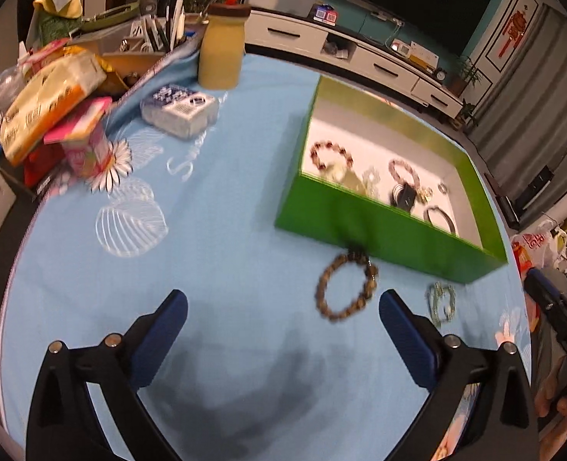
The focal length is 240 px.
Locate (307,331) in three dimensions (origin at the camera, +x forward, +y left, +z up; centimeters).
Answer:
(17.7, -1.9, -8.1)

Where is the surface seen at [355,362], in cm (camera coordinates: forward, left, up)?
(17.2, -6.1, -11.2)

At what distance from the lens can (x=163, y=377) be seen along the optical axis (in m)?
0.13

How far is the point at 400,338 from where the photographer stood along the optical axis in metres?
0.09

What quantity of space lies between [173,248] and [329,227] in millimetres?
133

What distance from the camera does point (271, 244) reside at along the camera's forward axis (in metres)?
0.21

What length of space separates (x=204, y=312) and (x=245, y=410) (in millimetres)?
81

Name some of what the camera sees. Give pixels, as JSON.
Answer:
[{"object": "brown bead bracelet", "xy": [346, 288]}]

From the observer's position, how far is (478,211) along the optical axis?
256 millimetres

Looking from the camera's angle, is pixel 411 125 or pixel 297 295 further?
pixel 411 125

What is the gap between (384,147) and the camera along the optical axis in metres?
0.33

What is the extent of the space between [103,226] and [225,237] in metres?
0.12

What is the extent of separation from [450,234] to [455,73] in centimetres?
253.0

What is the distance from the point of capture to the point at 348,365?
16.9 cm

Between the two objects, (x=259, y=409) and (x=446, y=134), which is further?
(x=446, y=134)

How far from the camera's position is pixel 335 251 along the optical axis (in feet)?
0.72

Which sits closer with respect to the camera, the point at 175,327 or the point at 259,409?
the point at 175,327

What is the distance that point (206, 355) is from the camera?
148 mm
